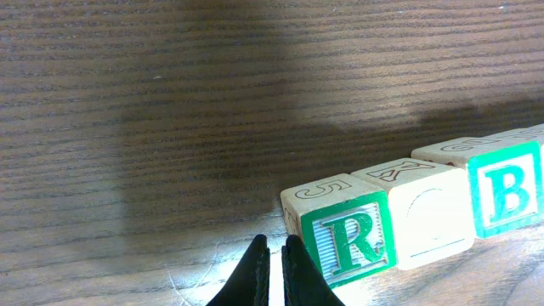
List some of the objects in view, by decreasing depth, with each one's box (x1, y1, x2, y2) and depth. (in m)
- wooden alphabet block: [411, 138, 544, 238], 0.096 m
- wooden alphabet block: [352, 158, 475, 269], 0.092 m
- wooden alphabet block: [280, 174, 396, 287], 0.086 m

